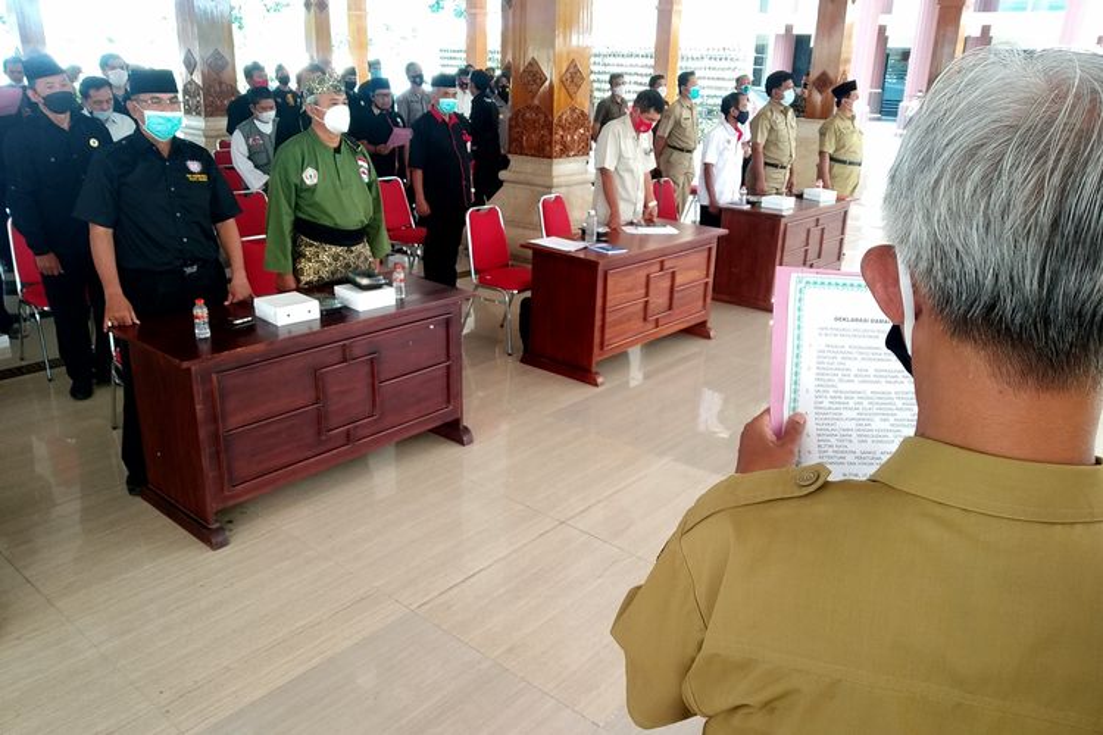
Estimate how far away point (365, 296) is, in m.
3.350
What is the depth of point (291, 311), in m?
3.145
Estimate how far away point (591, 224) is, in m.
4.812
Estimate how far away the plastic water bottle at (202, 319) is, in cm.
290.0
